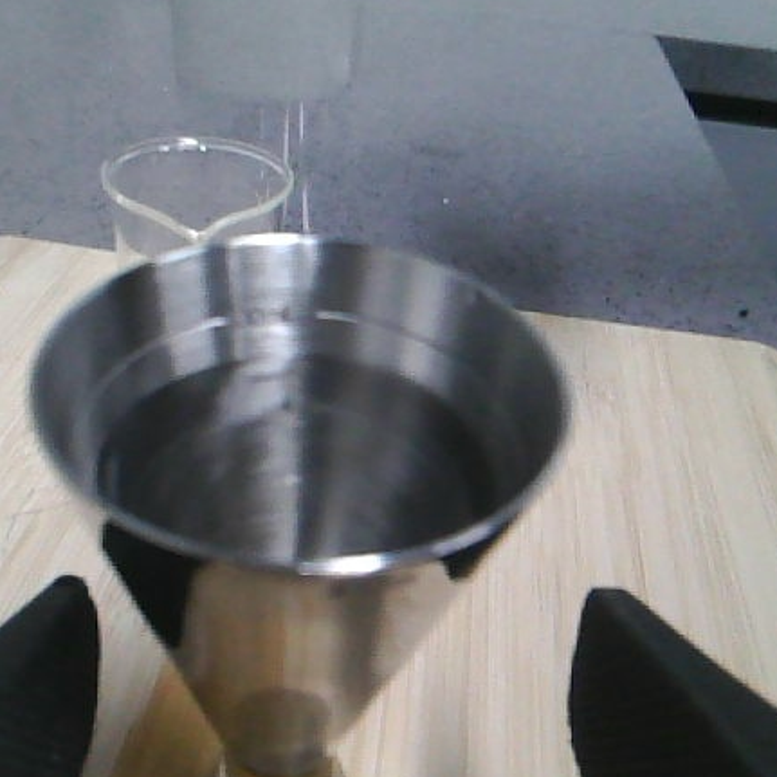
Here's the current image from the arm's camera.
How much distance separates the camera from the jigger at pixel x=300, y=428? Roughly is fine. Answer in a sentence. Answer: The distance between the lens and the jigger is 107 mm.
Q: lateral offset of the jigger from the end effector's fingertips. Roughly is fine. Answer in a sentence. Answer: The side-to-side move that centers the gripper on the jigger is 5 mm to the left.
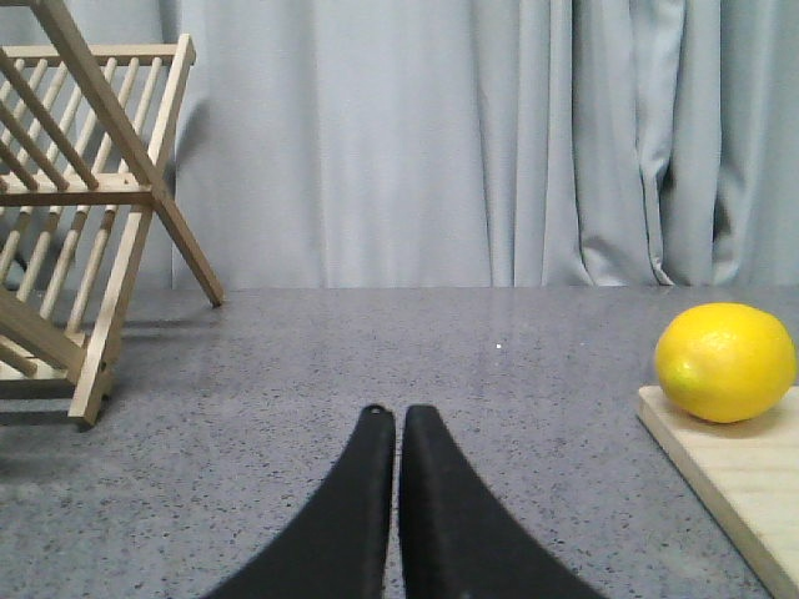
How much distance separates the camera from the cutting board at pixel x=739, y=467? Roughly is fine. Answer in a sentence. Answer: The distance between the lens and the cutting board is 305 mm.
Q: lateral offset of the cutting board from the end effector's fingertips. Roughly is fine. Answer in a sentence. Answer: The side-to-side move that centers the gripper on the cutting board is 169 mm to the right.
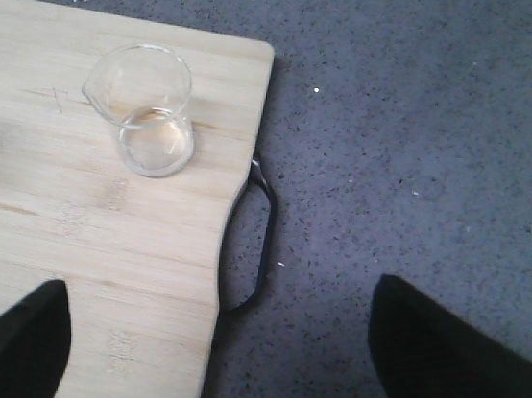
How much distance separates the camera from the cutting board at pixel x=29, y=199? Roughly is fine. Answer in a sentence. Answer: The distance between the lens and the cutting board is 263 mm.
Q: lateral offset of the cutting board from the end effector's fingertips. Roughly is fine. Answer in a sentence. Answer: The side-to-side move that centers the gripper on the cutting board is 109 mm to the left.
